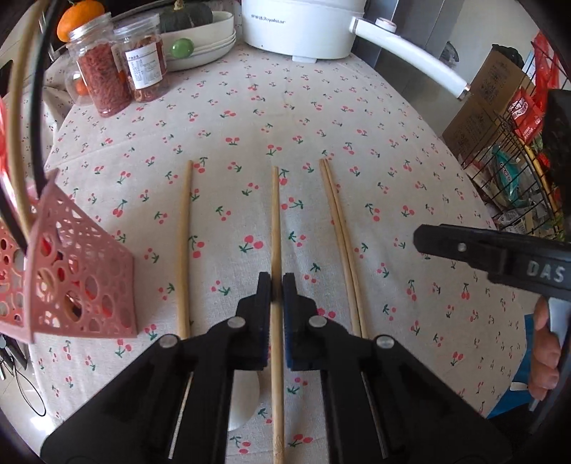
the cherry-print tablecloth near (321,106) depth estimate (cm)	24.2
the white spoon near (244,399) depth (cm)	10.4
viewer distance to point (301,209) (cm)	17.4
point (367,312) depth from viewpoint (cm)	14.2
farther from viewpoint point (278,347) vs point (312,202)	point (312,202)
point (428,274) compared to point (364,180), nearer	point (428,274)
